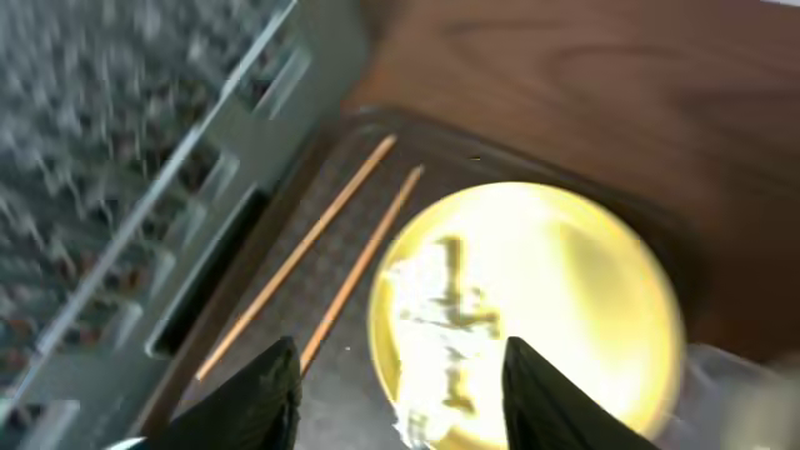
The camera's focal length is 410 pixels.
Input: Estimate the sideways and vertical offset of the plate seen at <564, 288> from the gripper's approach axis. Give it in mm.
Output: 110 millimeters to the right / 78 millimeters down
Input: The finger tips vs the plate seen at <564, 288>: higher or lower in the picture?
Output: lower
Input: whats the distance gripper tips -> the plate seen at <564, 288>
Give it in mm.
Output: approx. 205 millimeters
